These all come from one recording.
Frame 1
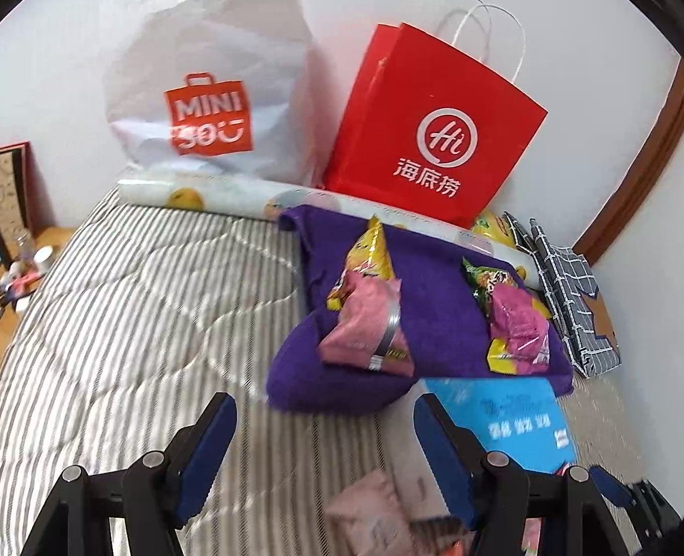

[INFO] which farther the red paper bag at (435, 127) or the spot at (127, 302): The red paper bag at (435, 127)
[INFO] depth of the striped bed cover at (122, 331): 18cm
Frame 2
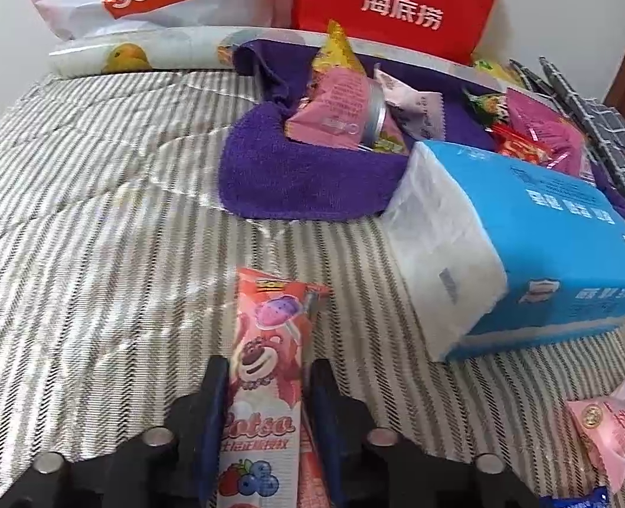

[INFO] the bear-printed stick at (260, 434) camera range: 9cm
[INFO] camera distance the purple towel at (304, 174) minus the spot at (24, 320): 5cm
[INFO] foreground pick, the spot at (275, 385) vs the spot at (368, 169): The spot at (275, 385)
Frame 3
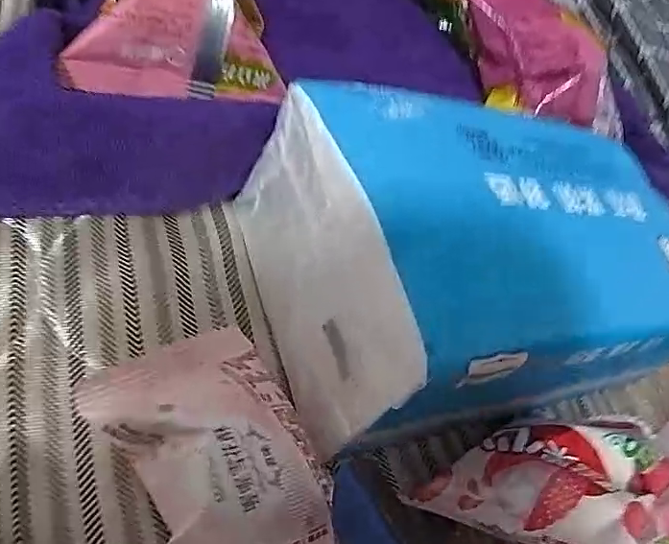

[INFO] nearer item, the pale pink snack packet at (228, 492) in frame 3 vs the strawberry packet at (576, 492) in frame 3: The pale pink snack packet
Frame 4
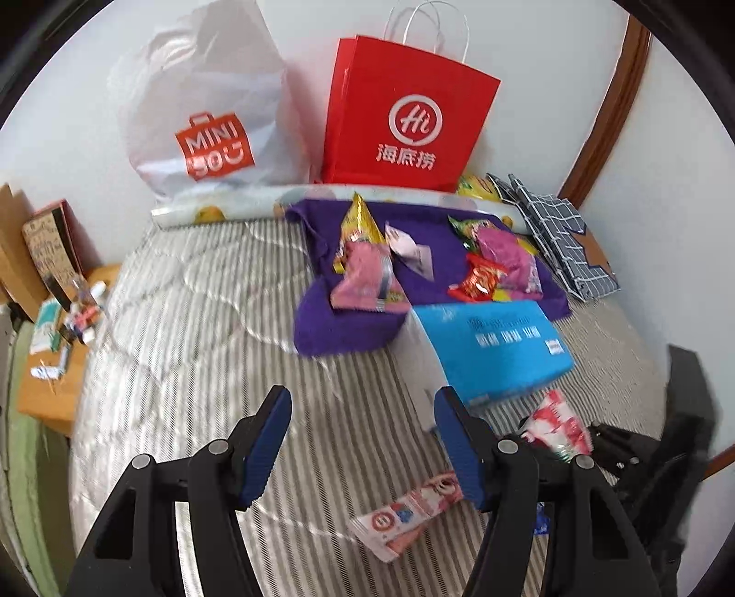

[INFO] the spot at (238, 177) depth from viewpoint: 31cm
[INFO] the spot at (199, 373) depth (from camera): 20cm
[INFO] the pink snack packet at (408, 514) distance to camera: 14cm
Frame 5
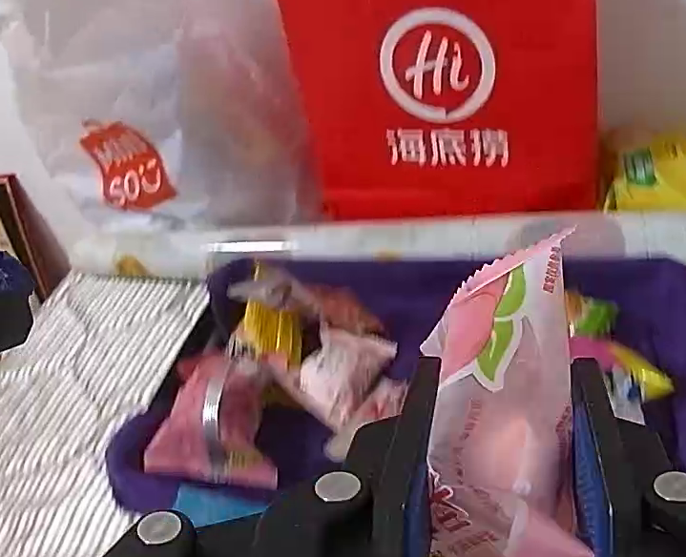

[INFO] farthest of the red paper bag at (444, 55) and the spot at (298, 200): The spot at (298, 200)
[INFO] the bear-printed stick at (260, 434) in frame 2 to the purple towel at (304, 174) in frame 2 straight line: 12cm
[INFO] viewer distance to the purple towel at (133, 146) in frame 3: 15cm
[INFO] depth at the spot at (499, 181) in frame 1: 39cm
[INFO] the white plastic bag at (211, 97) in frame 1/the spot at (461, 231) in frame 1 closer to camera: The white plastic bag at (211, 97) in frame 1
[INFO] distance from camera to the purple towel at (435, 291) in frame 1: 34cm
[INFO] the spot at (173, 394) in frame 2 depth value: 11cm
